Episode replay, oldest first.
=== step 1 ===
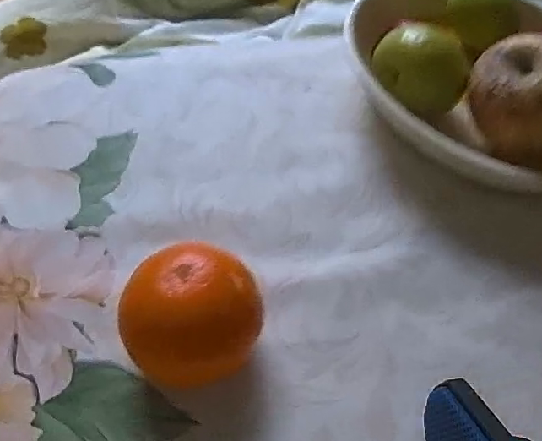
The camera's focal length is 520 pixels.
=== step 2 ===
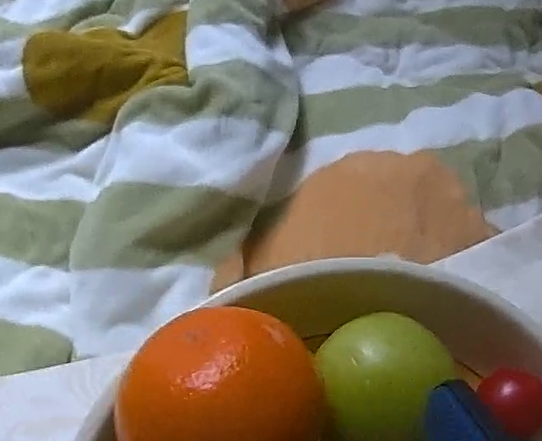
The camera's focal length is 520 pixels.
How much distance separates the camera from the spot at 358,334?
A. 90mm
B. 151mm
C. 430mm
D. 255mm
B.
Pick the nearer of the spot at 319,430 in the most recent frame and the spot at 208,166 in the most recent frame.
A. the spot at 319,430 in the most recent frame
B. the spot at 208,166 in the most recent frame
A.
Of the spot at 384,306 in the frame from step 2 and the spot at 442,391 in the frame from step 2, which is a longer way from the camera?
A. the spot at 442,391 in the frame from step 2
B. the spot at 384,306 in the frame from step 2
B.
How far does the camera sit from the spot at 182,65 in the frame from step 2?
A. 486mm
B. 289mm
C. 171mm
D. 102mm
A.
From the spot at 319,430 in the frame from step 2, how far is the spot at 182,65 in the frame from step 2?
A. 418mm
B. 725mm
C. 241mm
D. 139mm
A.
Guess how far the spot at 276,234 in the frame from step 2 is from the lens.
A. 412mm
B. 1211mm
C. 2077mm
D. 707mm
A.
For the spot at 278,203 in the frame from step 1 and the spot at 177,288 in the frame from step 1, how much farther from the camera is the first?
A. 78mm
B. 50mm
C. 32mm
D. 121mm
A.
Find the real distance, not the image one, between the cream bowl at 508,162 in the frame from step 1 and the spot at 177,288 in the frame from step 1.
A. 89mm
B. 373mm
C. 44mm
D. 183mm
D.
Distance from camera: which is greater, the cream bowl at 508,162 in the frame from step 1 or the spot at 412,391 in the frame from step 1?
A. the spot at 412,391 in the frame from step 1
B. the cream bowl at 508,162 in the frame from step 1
B.
